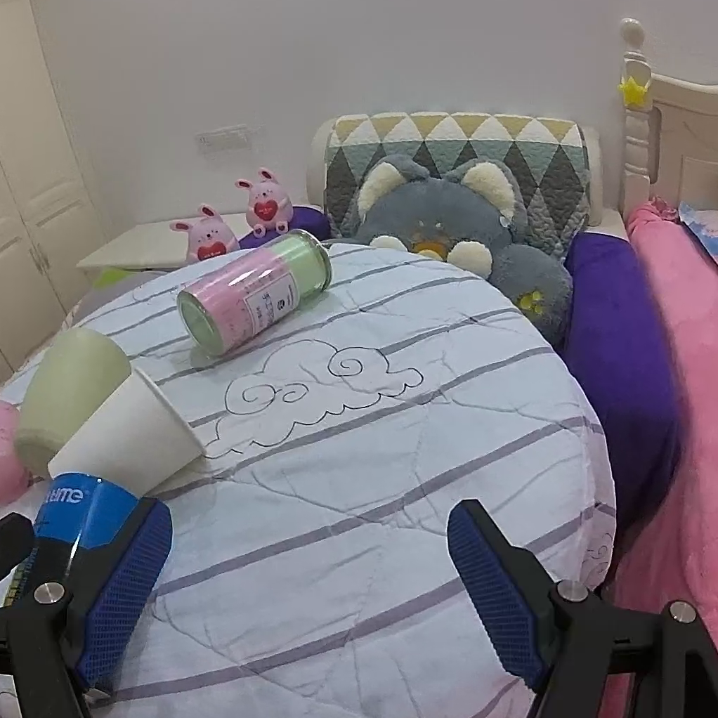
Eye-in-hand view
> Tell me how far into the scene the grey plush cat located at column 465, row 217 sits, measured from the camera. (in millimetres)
about 792 millimetres
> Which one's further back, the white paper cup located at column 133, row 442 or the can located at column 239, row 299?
the can
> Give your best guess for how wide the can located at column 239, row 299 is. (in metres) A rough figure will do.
about 0.07 metres
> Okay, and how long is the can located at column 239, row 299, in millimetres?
about 145 millimetres
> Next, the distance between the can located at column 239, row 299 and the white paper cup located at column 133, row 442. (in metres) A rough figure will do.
about 0.16 metres
